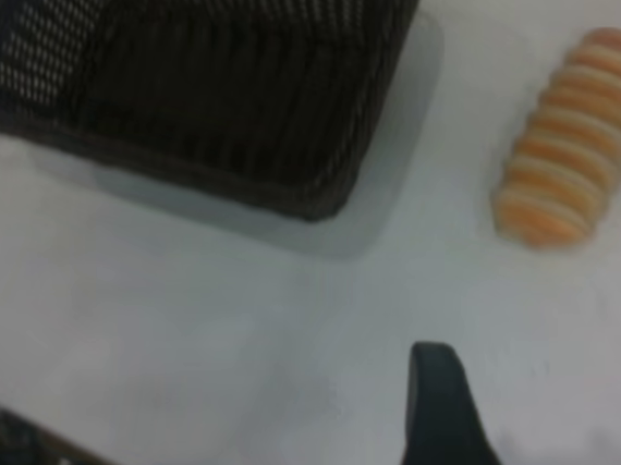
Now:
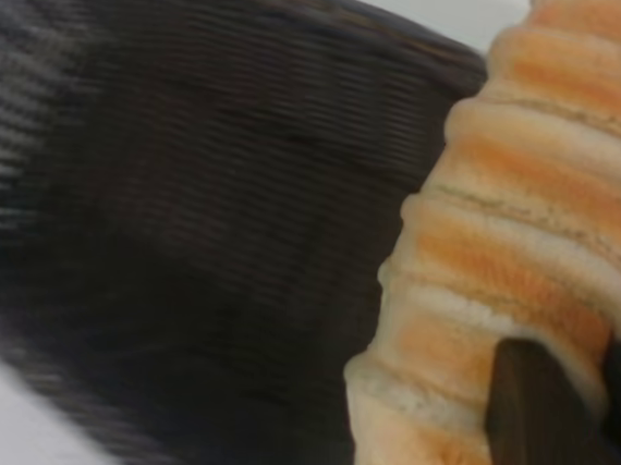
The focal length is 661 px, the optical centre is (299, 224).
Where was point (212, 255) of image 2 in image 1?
[210, 127]
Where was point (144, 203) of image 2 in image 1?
[152, 106]
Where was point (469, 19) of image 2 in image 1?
out of view
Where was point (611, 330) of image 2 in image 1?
moved
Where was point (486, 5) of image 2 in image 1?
out of view
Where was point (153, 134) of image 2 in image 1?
[151, 60]
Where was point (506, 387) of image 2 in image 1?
on the gripper
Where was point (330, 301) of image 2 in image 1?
[300, 136]
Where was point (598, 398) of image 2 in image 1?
on the gripper
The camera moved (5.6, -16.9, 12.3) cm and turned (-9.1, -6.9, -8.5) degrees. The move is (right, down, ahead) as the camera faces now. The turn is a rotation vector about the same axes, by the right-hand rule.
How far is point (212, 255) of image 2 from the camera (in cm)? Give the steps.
Same point in image 1: (210, 127)
Lens distortion: small
Without the rotation = (210, 127) rotated by (9.1, 6.9, 8.5) degrees = (312, 11)
Parallax in y = 11 - 255 = -244 px
Pixels from centre = 11 - 224 = -213 px
Depth = (focal length × move down - pixels from centre × move ahead) / parallax = (661 × (-16.9) - (-213) × 12.3) / (-244) = (-11170.9 - (-2619.9)) / (-244) = -8551 / (-244) = 35.0 cm
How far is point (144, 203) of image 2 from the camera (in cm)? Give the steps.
Same point in image 1: (152, 106)
Lens distortion: small
Without the rotation = (152, 106) rotated by (9.1, 6.9, 8.5) degrees = (256, -18)
Parallax in y = -18 - 203 = -221 px
Pixels from centre = -18 - 224 = -242 px
Depth = (focal length × move down - pixels from centre × move ahead) / parallax = (661 × (-16.9) - (-242) × 12.3) / (-221) = (-11170.9 - (-2976.6)) / (-221) = -8194.3 / (-221) = 37.1 cm
